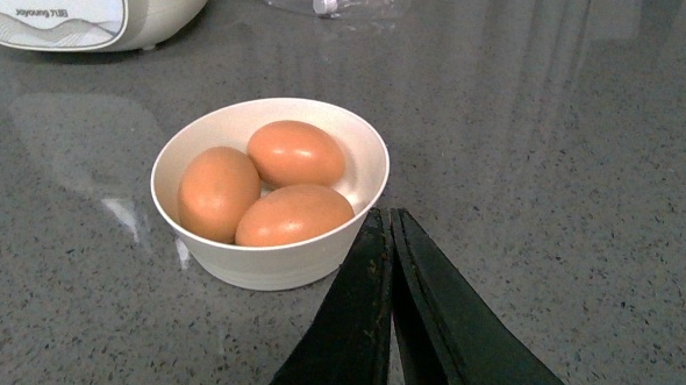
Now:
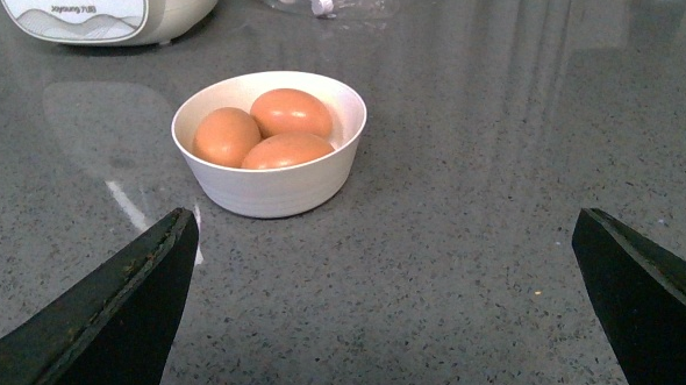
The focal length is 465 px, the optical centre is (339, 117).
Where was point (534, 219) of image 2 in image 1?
[591, 290]
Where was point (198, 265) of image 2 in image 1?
[184, 361]
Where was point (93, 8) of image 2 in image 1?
[64, 12]
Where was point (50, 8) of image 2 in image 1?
[14, 12]
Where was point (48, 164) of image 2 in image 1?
[6, 210]
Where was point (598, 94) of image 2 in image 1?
[641, 116]
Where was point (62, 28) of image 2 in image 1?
[29, 34]
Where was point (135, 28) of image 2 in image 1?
[114, 34]
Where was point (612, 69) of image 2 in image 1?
[652, 83]
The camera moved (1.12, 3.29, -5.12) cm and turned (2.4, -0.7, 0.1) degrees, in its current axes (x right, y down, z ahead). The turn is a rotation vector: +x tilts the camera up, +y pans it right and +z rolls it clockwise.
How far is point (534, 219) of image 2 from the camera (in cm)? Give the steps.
Same point in image 1: (591, 290)
Lens distortion: small
Corrected for the turn = (591, 290) rotated by (-2.4, 0.7, -0.1) degrees = (603, 313)
Disparity in y = 313 - 219 = 94 px
Pixels from centre = 313 - 117 = 196 px
Depth = (focal length * move down - pixels from centre * move ahead) / disparity = (465 * 3.29 - 196 * (-5.12)) / 94 = (1529.85 - (-1003.52)) / 94 = 2533.37 / 94 = 27.0 cm
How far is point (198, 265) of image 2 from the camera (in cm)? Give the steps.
Same point in image 1: (184, 361)
Lens distortion: small
Corrected for the turn = (184, 361) rotated by (-2.4, 0.7, -0.1) degrees = (187, 386)
Disparity in y = 386 - 265 = 121 px
Pixels from centre = 386 - 117 = 269 px
Depth = (focal length * move down - pixels from centre * move ahead) / disparity = (465 * 3.29 - 269 * (-5.12)) / 121 = (1529.85 - (-1377.28)) / 121 = 2907.13 / 121 = 24.0 cm
